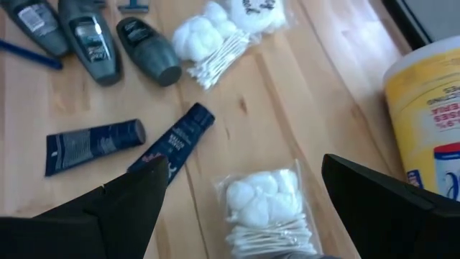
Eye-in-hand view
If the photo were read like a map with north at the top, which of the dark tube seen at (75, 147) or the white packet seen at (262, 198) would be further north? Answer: the dark tube
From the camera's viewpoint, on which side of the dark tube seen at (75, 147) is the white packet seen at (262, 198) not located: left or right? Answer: left
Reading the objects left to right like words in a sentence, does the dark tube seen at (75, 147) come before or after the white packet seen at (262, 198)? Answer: before
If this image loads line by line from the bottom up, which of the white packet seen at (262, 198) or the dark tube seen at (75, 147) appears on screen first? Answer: the white packet
